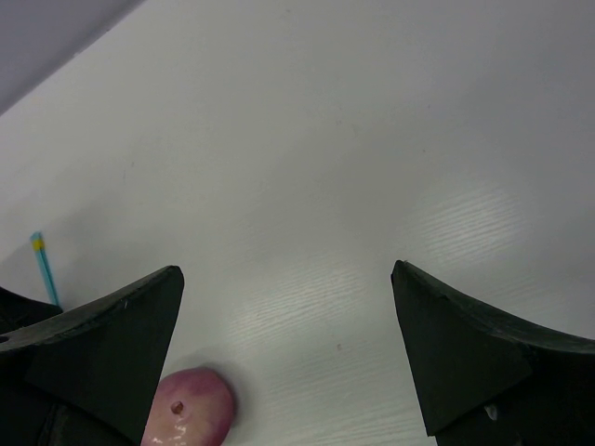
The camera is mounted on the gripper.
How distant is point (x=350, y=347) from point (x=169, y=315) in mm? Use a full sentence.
The estimated distance from point (x=350, y=347) to point (x=169, y=315) is 207 millimetres.
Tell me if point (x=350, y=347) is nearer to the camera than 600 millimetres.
yes
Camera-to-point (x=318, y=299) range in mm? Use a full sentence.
The distance from the camera to point (x=318, y=299) is 323 millimetres.
